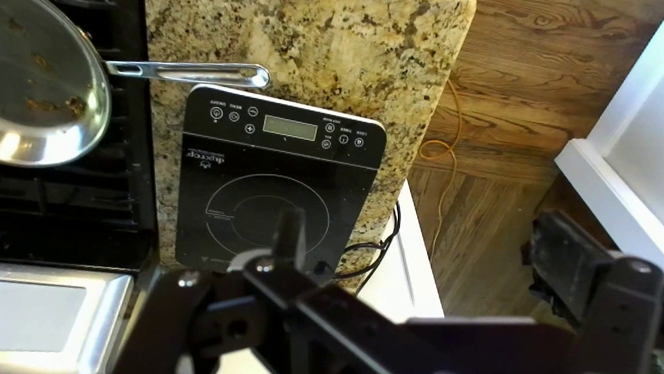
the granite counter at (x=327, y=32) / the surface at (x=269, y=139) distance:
169 mm
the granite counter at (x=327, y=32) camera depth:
583 mm
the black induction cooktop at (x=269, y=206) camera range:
694 mm
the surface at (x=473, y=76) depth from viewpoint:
1634 mm
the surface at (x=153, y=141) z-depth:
682 mm
